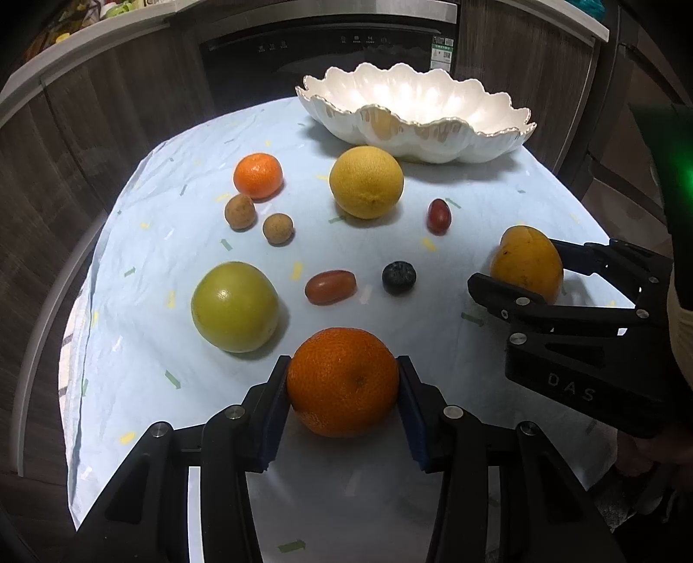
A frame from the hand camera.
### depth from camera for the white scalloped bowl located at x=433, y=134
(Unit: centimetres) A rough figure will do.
18 cm.

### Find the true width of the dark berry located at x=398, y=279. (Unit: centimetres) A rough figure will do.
2 cm.

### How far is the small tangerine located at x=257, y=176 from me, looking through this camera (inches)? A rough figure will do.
8 in.

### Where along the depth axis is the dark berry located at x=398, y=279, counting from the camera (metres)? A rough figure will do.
0.16 m.

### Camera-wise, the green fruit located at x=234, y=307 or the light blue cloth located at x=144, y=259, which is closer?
The green fruit.

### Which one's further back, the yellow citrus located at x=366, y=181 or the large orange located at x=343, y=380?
The yellow citrus.

